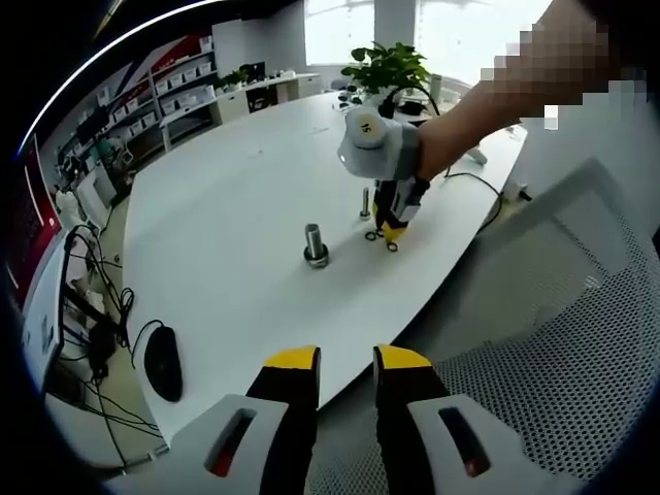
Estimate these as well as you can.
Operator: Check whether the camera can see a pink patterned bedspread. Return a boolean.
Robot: false
Operator: Give the pixel coordinates of a potted plant.
Robot: (387, 67)
